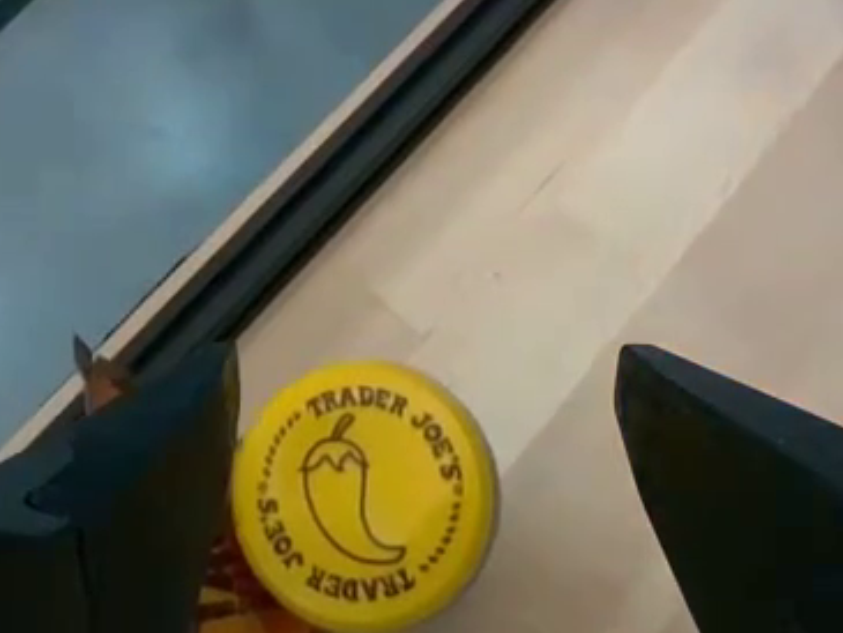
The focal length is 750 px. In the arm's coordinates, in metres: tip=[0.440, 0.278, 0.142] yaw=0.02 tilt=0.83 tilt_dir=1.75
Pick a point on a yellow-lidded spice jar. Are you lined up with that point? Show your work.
Yellow-lidded spice jar: at (363, 502)
Going straight down, the gripper lands at: (423, 423)
Error right in the image: about -0.011 m
Error up in the image: about -0.014 m
Image right, in the arm's axes = (cos(yaw), sin(yaw)) = (cos(0.02), sin(0.02)) = (1.000, 0.020)
Image up, in the arm's axes = (-sin(yaw), cos(yaw)) = (-0.020, 1.000)
Move = error right * image right + error up * image up = -0.011 * (1.000, 0.020) + (-0.014) * (-0.020, 1.000) = (-0.011, -0.014) m
Goal = tip + move = (0.440, 0.278) + (-0.011, -0.014) = (0.429, 0.264) m
Length of the move = sqrt((-0.011)^2 + (-0.014)^2) = 0.018 m
Lined up (within 0.02 m)? 0.018 < 0.02, so yes
